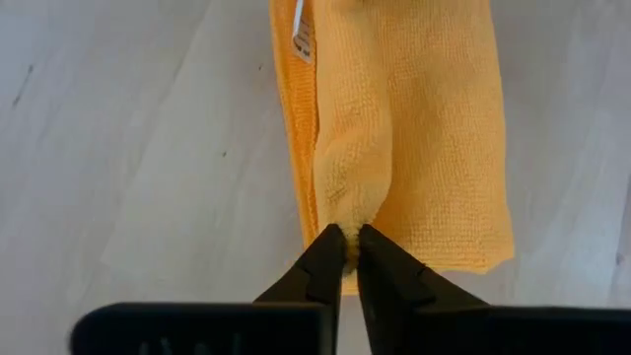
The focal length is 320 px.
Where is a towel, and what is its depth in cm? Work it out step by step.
Location: (430, 142)
Endpoints: (289, 142), (504, 127)
Apparent span = √((504 - 289)² + (142 - 127)²) = 216 px
Actual span ≈ 9.1 cm
Distance from the camera = focal length × actual span / apparent span = 320 × 9.1 / 216 = 13.5 cm
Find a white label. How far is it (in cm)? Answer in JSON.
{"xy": [301, 35], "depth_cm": 13.6}
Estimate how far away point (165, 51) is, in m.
0.157
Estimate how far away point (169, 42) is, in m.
0.157
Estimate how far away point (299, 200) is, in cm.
14.4
